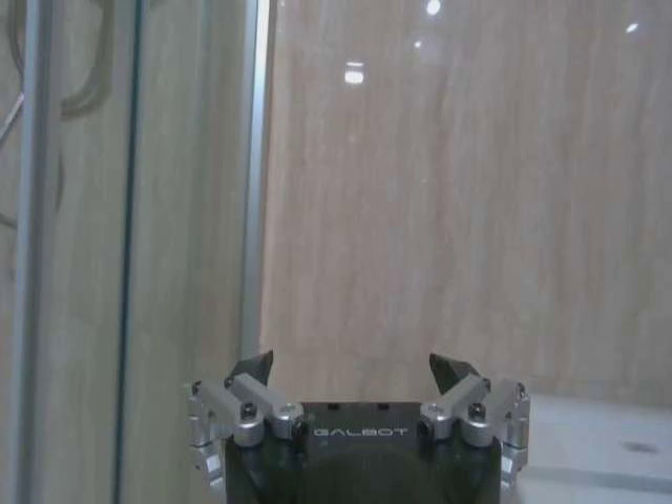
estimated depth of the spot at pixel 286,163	701 mm
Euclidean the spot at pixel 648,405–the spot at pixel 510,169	437 mm
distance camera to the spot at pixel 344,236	691 mm
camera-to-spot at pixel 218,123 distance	655 mm
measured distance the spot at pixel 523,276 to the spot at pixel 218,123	641 mm
